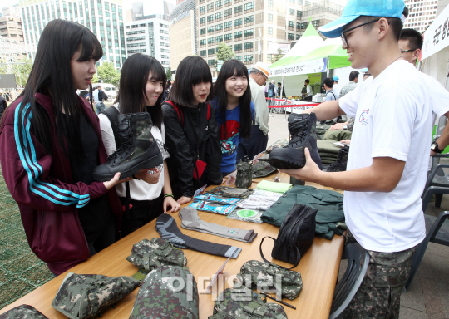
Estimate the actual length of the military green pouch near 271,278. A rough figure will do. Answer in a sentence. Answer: In real life, the military green pouch near 271,278 is about 21 cm long.
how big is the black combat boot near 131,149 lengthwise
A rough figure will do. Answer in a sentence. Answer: Along its longest axis, the black combat boot near 131,149 measures 30 cm.
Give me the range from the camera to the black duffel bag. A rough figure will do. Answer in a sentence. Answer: The distance between the lens and the black duffel bag is 110 cm.
